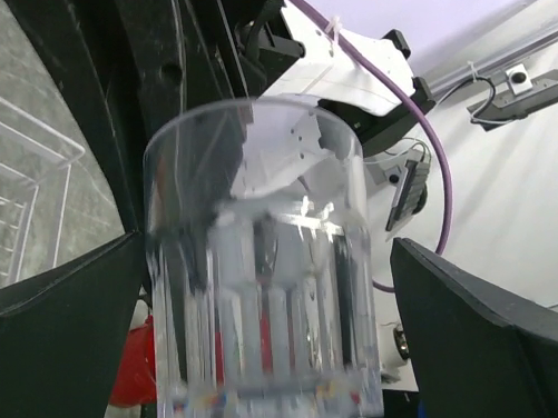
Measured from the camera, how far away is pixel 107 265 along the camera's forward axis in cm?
11.9

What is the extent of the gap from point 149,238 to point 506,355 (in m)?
0.106

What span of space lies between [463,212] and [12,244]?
53.65 inches

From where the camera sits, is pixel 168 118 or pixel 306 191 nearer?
pixel 306 191

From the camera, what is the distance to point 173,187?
5.27 inches

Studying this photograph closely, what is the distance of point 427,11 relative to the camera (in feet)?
2.665

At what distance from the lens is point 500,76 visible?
0.860 m

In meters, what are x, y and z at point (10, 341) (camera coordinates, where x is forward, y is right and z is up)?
(0.078, -0.048, -0.024)

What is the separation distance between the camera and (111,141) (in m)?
0.155

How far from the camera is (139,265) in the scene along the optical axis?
0.476 ft

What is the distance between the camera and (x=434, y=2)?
800 millimetres

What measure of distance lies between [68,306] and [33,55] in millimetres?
649

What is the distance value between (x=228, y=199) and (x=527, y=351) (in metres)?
0.081

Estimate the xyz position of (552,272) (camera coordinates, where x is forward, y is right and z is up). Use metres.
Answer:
(1.994, 1.268, -0.296)

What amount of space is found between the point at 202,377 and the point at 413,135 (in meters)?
1.054

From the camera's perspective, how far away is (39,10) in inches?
5.55

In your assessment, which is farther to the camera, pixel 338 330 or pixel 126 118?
pixel 126 118

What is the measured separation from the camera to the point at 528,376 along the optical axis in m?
0.066

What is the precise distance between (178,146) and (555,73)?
983mm

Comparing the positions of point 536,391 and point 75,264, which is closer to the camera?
point 536,391

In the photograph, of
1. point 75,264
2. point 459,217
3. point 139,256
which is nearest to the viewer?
point 75,264

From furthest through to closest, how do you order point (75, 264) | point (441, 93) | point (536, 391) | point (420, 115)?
point (441, 93), point (420, 115), point (75, 264), point (536, 391)

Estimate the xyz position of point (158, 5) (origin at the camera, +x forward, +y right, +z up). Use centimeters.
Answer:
(14.1, -4.0, 6.7)
